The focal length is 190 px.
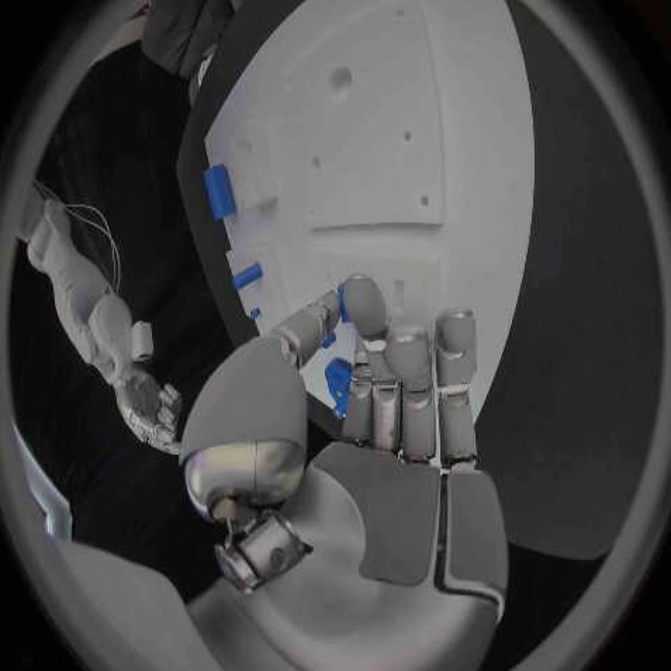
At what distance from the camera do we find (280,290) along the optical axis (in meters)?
0.226

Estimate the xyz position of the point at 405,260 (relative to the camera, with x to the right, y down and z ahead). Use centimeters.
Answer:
(4.4, -3.7, 11.2)

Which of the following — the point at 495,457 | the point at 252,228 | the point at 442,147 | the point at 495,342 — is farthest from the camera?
the point at 252,228

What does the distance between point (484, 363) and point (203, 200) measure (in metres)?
0.493

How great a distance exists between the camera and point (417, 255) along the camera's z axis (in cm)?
10.8

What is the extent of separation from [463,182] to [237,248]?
30.6cm

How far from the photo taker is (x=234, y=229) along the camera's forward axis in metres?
0.255

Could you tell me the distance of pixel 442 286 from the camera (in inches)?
4.36

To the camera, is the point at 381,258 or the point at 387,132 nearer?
the point at 387,132

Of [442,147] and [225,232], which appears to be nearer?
[442,147]

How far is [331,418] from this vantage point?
34.9cm

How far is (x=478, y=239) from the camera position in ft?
0.275

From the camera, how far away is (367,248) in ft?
0.438

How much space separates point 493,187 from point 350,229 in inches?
3.84

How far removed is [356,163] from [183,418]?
121.1 centimetres

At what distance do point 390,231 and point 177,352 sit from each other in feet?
3.942

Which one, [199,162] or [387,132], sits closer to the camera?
[387,132]

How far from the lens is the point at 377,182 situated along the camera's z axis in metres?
0.100

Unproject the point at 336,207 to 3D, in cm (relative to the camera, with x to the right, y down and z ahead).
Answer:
(0.1, -7.3, 12.6)

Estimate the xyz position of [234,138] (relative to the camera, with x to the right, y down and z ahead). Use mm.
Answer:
(-106, -164, 143)

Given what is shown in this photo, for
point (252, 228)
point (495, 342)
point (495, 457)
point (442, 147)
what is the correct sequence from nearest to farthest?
point (442, 147) → point (495, 342) → point (495, 457) → point (252, 228)

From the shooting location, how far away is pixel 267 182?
0.505ft

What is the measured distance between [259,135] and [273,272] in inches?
4.70
